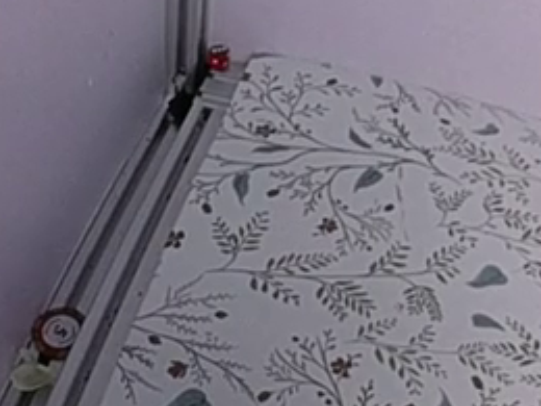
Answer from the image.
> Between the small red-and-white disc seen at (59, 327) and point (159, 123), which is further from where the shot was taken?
point (159, 123)
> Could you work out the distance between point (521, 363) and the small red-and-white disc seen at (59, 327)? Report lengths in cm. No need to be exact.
30 cm
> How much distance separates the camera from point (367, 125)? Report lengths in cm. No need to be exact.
58 cm
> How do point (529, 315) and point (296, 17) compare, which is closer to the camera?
point (529, 315)
